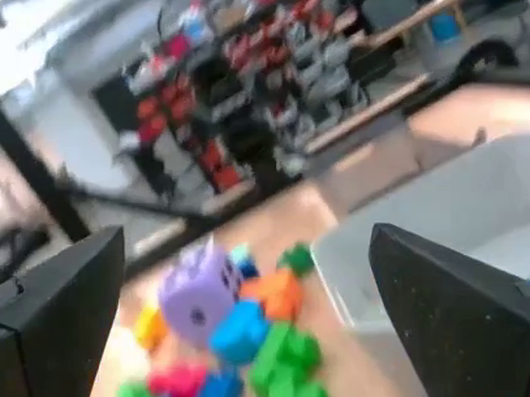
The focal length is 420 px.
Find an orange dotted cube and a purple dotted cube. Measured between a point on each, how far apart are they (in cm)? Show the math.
Orange dotted cube: pixel (274, 289), depth ≈ 43.1 cm
Purple dotted cube: pixel (198, 290), depth ≈ 44.6 cm
Gap in the image plane ≈ 7.8 cm
Depth gap = 44.6 − 43.1 = 1.5 cm
Straight-line distance = √(gap in the image plane² + depth gap²) = √(7.8² + 1.5²) = 7.9 cm
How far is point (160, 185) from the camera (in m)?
3.379
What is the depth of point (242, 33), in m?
2.311
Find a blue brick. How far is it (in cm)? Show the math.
Pixel: (236, 341)
Opposite edges: (224, 360), (258, 303)
Size in pixels = √((258 − 224)² + (360 − 303)²) = 66 px
Real size ≈ 6.2 cm
Distance = focal length × real size / size in pixels = 420 × 6.2 / 66 = 39.5 cm
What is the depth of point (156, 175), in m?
3.381
